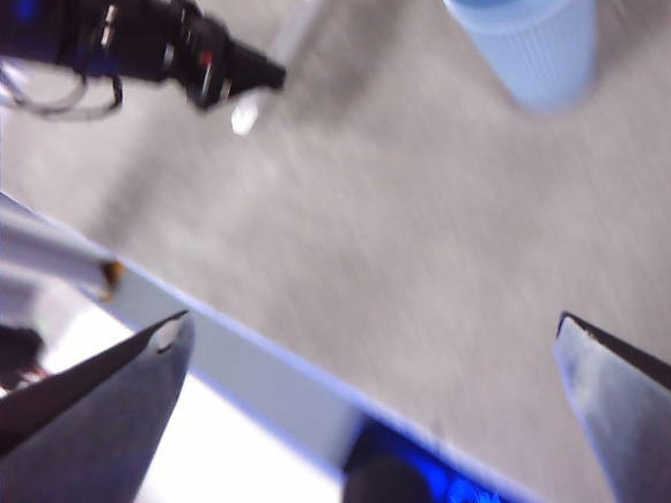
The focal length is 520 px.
Input: Along the gripper's forward direction, how far do the fingertips have left to the cup?
Output: 16.2 cm
Input: Is the cup on the gripper's line, within 4.1 cm?
Output: No
